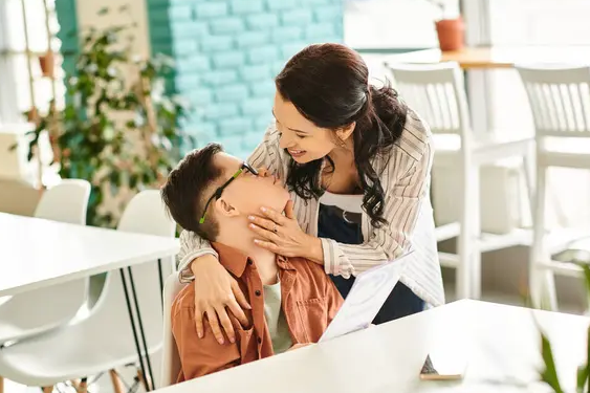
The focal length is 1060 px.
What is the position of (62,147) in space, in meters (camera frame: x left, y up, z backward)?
(1.07, 0.23, -4.89)

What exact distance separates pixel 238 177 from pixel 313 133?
178 mm

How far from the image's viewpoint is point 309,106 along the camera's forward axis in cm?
207

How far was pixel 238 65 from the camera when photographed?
16.5ft

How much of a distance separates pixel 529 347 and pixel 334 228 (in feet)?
2.31

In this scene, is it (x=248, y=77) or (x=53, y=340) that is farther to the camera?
(x=248, y=77)

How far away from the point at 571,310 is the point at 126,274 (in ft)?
7.05

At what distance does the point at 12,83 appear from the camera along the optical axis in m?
6.98

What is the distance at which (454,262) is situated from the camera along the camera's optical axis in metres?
4.35

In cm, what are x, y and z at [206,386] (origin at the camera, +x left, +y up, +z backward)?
(14, -29, -165)

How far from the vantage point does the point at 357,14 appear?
534 cm

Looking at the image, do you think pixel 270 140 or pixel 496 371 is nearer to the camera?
pixel 496 371

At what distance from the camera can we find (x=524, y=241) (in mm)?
4600

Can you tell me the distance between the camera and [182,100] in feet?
15.7

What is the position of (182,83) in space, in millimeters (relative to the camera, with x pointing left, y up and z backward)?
(517, 522, -4902)

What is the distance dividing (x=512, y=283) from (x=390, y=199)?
277 cm

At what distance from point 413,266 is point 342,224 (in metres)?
0.19

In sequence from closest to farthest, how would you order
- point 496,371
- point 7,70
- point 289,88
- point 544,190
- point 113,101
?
point 496,371 → point 289,88 → point 544,190 → point 113,101 → point 7,70

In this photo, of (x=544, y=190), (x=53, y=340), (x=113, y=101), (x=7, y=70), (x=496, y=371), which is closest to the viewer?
(x=496, y=371)

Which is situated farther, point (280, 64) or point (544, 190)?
point (280, 64)

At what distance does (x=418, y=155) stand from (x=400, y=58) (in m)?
2.46

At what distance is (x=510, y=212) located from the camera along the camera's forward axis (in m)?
4.79

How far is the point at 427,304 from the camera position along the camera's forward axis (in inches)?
96.9
